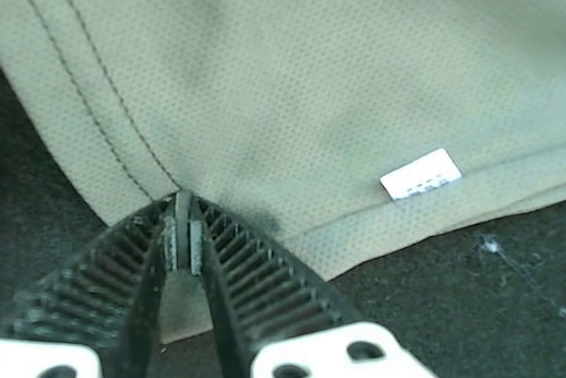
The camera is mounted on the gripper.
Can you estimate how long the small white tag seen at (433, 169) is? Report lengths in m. 0.022
